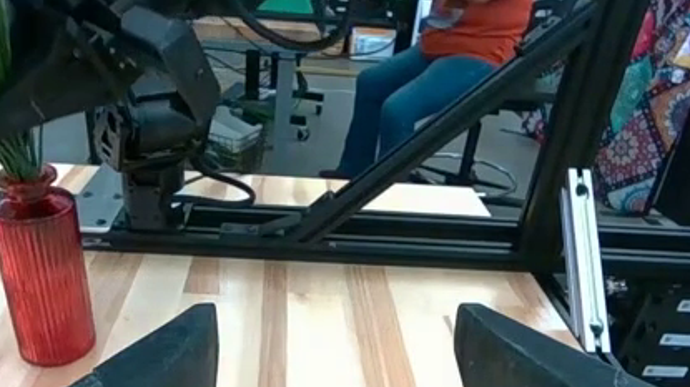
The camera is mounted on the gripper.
Taking depth into account, pixel [476, 333] and pixel [172, 384] are 0.05 m apart.
Taking depth into account, pixel [233, 138] and pixel [687, 218] are 2.00 m apart.
Taking depth into account, pixel [424, 341] and pixel [672, 45] are 2.70 m apart.
From where the picture was taken, pixel [411, 70] is about 2.31 m away.
Relative to the camera, pixel [672, 45] is deeper than pixel [476, 333] by 2.51 m.
Looking through the camera, pixel [172, 384] is about 0.07 m away.
The depth at pixel [687, 218] is 2.50 m.
Between pixel [233, 138] and pixel [424, 341], the nearer to the camera turns out to be pixel [424, 341].
